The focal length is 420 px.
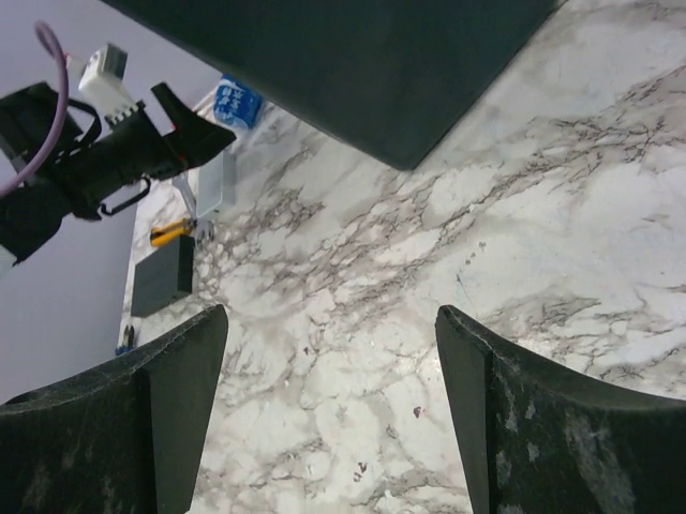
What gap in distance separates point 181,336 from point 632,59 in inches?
14.77

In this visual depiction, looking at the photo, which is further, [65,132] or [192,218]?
[192,218]

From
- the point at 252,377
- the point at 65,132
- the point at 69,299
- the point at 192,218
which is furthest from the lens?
the point at 69,299

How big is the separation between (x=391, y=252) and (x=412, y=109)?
0.448 ft

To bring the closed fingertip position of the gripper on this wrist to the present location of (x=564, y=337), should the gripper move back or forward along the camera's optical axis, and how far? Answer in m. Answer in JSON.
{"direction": "forward", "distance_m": 0.153}

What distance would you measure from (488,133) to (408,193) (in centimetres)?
9.3

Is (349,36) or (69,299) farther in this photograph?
(69,299)

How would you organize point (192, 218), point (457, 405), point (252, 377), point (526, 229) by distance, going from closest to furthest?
point (457, 405)
point (526, 229)
point (252, 377)
point (192, 218)

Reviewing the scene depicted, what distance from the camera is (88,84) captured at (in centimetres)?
44.2

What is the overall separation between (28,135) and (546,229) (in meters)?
0.483

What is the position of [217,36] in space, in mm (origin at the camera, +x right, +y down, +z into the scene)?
(-78, -134, 250)

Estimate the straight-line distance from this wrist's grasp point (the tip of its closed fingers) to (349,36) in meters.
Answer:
0.225

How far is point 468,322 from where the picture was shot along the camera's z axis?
123 mm

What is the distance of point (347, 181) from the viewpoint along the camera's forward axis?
1.605 ft

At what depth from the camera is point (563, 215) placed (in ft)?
1.058

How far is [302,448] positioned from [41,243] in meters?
0.335

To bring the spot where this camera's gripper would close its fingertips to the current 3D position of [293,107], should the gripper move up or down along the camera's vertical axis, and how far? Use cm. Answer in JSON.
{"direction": "up", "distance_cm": 13.3}

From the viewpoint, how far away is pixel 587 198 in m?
0.314

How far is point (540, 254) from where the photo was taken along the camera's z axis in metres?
0.327

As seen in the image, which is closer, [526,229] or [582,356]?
[582,356]

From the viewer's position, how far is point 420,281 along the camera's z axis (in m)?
0.393

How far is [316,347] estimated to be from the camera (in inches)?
18.10

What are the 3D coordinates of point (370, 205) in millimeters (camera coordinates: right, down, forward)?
(26, -60, 457)

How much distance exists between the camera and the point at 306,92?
0.305 metres

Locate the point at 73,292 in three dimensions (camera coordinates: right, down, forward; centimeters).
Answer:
(-52.7, 6.3, 80.4)

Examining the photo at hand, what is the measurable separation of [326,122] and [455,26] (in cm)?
12.5

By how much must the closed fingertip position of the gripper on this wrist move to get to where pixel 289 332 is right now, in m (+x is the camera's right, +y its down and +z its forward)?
(-0.060, 0.065, 0.344)
